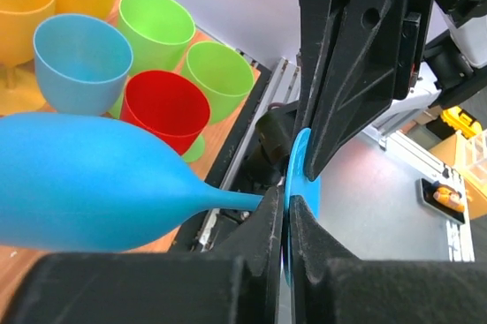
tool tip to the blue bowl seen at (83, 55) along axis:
23.1 cm
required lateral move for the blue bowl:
left
